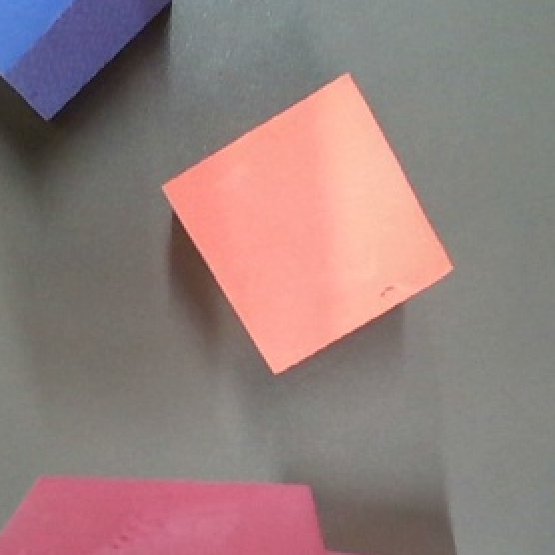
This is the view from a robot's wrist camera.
Planning a pinch grasp on the orange block: how wide is it? Answer: roughly 5.8 centimetres
What's the camera depth reading for the orange block? Answer: roughly 21.6 centimetres
